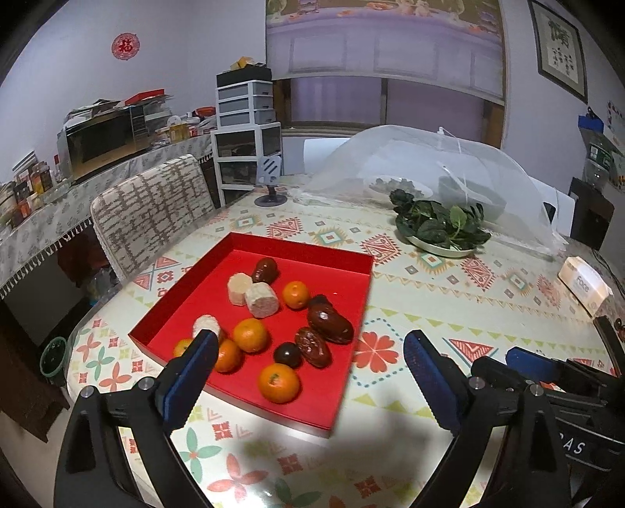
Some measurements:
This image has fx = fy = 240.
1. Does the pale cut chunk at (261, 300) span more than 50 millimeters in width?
no
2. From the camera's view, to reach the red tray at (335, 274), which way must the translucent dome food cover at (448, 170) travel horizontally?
left
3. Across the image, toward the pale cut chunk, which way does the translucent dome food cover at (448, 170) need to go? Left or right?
left
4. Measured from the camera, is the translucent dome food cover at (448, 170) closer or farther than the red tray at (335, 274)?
farther
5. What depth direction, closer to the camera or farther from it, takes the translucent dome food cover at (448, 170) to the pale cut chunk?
closer
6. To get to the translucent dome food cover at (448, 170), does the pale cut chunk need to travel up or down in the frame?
up
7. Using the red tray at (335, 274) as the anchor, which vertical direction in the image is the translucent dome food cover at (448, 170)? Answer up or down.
up
